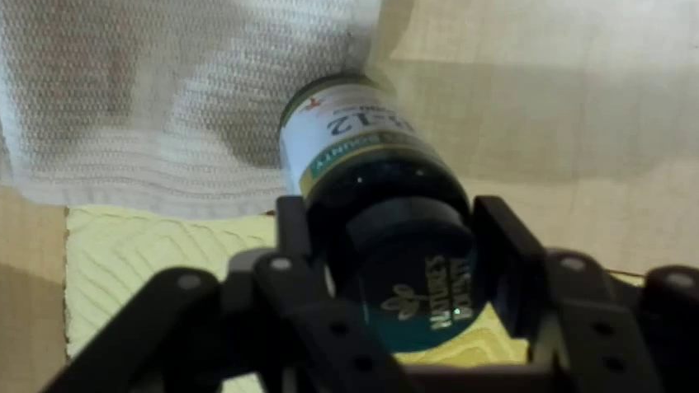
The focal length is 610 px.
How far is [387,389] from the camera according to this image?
0.277 ft

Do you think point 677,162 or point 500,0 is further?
point 677,162

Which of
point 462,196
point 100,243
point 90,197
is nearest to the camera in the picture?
point 462,196

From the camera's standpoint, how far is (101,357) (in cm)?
9.3

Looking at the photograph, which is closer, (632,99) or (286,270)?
(286,270)

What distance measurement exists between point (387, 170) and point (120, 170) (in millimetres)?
152

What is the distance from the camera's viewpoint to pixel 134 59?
25.2cm

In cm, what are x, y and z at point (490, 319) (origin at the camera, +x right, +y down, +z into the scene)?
(6.8, 6.0, 30.9)

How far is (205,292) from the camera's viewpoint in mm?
113

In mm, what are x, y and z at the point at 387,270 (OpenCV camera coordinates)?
(9, 18, 150)

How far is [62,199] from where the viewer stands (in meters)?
0.263

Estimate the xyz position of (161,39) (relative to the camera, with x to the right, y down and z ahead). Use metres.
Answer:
(-0.080, -0.067, 0.249)

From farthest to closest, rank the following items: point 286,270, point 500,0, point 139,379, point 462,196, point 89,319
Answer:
point 89,319
point 500,0
point 462,196
point 286,270
point 139,379

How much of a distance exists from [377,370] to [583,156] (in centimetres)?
21.3

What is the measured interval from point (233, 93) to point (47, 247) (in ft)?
0.469

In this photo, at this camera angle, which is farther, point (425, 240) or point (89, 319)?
point (89, 319)

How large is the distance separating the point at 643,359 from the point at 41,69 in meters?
0.238

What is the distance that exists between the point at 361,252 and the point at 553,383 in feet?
0.193

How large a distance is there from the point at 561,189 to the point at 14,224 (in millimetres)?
268

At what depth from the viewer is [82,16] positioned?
0.239 meters

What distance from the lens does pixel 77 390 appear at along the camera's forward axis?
86 millimetres

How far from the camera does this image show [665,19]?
0.246m

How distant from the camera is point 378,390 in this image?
8.4 cm
